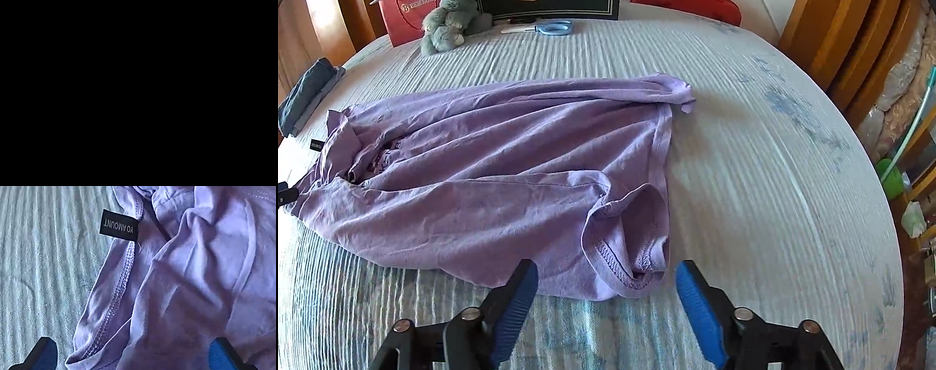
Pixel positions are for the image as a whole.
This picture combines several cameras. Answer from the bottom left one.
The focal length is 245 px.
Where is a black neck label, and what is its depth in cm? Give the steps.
Position in the image: (120, 223)
Endpoints: (101, 221), (138, 230)
Apparent size = √((138 - 101)² + (230 - 221)²) = 38 px
Actual size ≈ 2.6 cm
Distance from the camera = focal length · actual size / apparent size = 245 · 2.6 / 38 = 16.8 cm
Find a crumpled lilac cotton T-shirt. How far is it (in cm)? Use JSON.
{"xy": [246, 277], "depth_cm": 14.2}
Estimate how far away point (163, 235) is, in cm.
17.0
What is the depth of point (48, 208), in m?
0.202
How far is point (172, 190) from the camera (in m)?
0.175
